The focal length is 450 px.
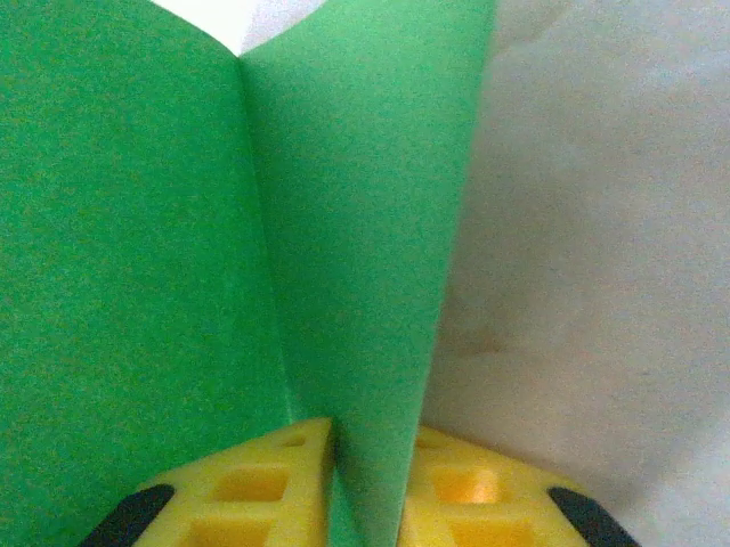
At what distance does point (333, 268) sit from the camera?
0.257 feet

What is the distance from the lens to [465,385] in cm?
7.8

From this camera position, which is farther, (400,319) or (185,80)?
(185,80)

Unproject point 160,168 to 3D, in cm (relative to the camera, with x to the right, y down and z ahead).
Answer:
(-3.5, -2.0, 8.0)

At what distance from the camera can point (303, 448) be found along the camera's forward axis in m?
0.076

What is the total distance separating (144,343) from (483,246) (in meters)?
0.058

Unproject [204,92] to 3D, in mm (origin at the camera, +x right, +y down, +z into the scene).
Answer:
(-30, -37, 89)

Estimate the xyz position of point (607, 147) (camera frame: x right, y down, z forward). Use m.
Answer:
(0.032, -0.017, 0.057)

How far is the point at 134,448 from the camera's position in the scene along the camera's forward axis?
0.073m

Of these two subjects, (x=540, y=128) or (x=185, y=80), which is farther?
(x=185, y=80)

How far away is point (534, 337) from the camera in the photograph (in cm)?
6.9

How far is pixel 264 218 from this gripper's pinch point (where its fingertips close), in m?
0.053

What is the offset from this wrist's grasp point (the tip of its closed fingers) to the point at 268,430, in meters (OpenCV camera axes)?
(-0.021, 0.000, 0.005)

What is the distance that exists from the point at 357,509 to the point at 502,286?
0.046 m

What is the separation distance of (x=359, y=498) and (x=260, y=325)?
0.042m

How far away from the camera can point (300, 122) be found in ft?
0.269

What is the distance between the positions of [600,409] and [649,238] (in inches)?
1.02

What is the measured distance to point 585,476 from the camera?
2.71 inches

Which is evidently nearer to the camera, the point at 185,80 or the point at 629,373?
the point at 629,373

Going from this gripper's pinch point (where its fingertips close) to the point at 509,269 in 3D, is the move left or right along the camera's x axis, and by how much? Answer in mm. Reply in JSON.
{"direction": "right", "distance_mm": 22}

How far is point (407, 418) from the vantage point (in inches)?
2.55

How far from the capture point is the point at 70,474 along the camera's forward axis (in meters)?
0.064

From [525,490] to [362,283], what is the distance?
0.125 feet

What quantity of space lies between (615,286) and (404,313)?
0.094 feet
